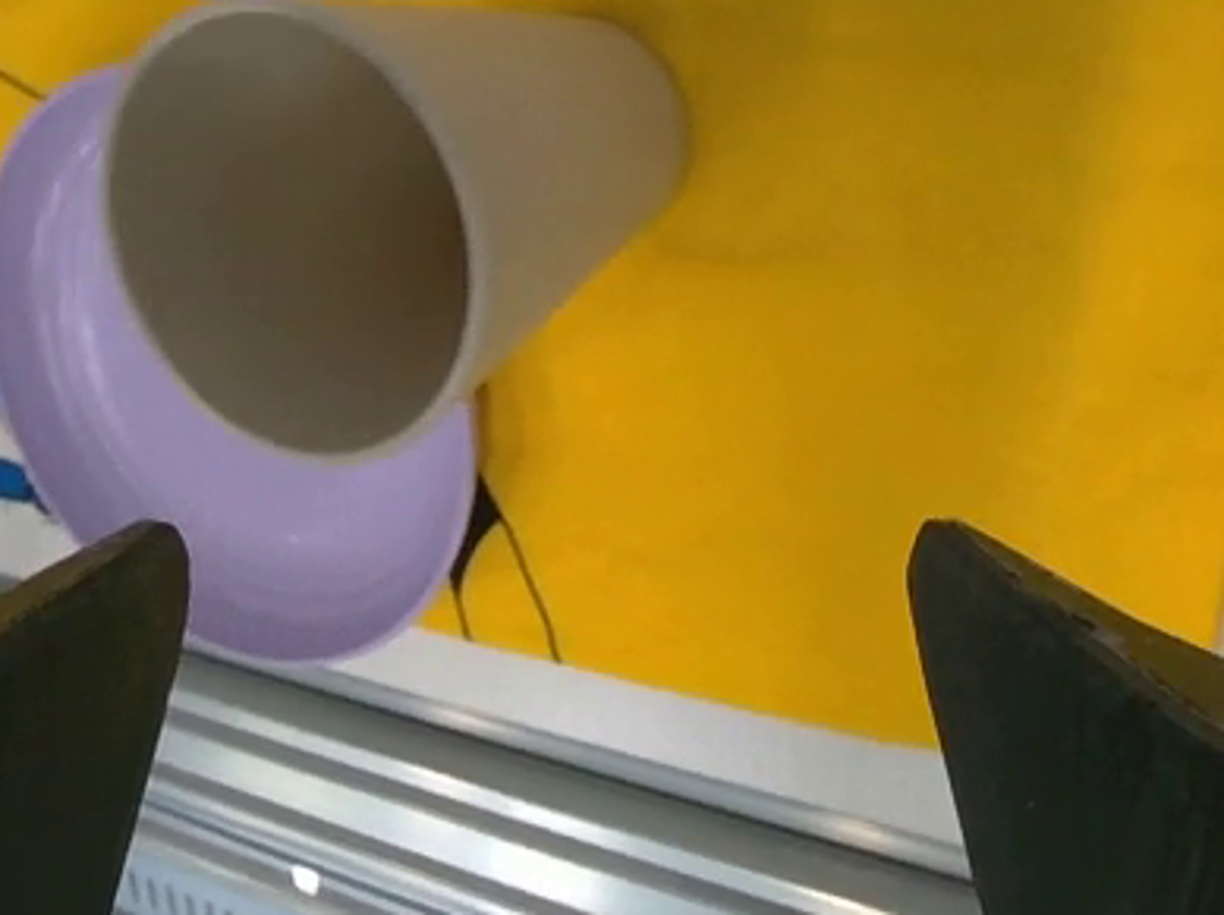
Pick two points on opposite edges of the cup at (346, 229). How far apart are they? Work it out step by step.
Actual size ≈ 10.6 cm
Edges: (108, 216), (620, 244)
Size in pixels = √((620 - 108)² + (244 - 216)²) = 513 px
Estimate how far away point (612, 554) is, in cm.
36.7
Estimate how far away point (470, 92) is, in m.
0.215
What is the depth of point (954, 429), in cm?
30.7
